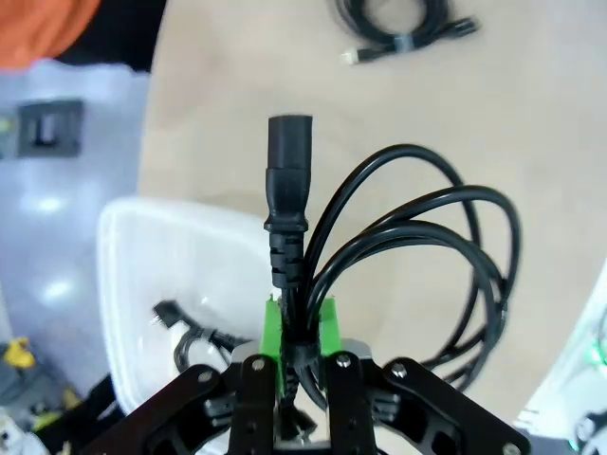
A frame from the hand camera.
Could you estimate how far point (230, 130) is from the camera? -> 37.5 cm
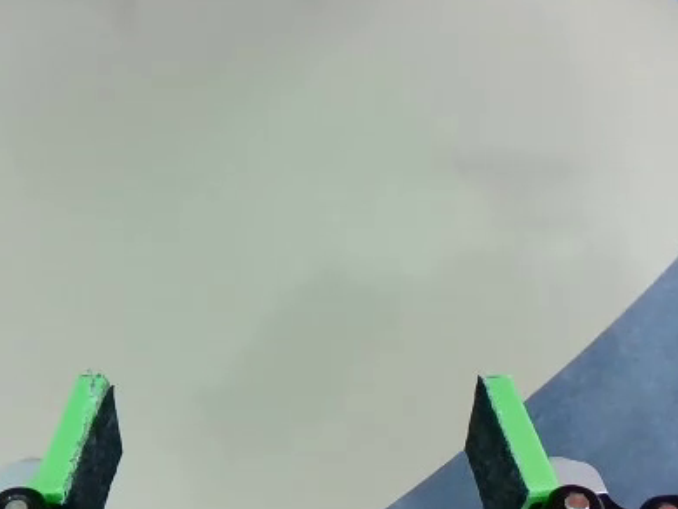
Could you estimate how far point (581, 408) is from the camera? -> 151.9 cm
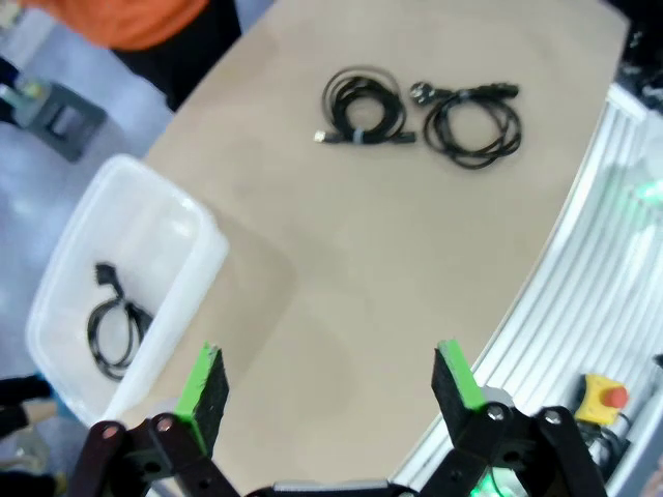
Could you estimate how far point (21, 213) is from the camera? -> 170.6 cm
